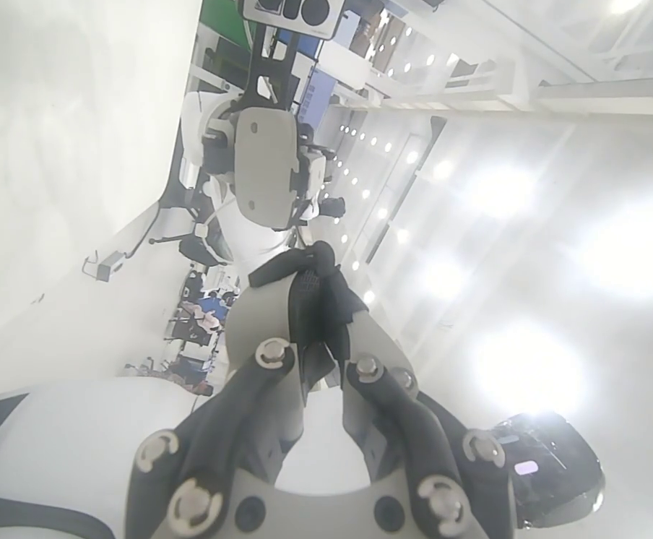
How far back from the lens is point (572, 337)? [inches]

Roughly 141.3 inches from the viewpoint.

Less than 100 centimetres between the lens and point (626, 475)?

No.

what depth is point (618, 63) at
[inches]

Close to 156.0 inches.

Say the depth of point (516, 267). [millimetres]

Looks like 4281 millimetres.

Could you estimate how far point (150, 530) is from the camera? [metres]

0.058 metres or so.

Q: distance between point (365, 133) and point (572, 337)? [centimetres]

Close to 539.7 centimetres.

